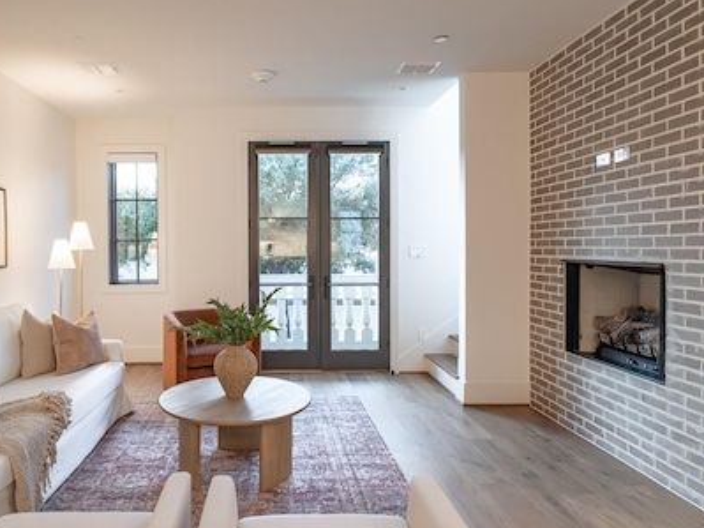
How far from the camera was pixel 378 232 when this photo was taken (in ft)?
18.1

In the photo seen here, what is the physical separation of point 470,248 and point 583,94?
4.51 ft

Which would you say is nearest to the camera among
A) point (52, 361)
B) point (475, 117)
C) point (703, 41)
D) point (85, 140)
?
point (703, 41)

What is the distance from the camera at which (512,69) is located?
14.6 ft

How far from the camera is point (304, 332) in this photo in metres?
5.46

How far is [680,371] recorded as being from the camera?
9.87 ft

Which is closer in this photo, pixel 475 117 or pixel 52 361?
pixel 52 361

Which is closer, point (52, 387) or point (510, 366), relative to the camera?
point (52, 387)

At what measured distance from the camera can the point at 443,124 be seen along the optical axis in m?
5.61

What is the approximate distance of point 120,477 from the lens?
9.23 feet

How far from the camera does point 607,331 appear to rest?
389cm

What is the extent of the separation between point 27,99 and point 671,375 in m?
5.08

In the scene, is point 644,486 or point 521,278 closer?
point 644,486

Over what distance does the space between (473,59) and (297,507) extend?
11.0 feet

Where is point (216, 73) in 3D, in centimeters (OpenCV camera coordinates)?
(-110, -154, 410)

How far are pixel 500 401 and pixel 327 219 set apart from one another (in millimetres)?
2305

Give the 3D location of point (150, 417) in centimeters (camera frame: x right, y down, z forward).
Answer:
(-153, 116, 382)

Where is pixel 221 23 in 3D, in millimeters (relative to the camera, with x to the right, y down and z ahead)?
(-819, -1492, 3161)

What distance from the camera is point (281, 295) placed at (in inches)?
214

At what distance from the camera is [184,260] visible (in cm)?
523

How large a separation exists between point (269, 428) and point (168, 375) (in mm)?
1887

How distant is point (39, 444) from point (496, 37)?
368 centimetres

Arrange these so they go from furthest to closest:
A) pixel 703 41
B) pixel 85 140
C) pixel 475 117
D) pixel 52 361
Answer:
pixel 85 140 > pixel 475 117 > pixel 52 361 > pixel 703 41
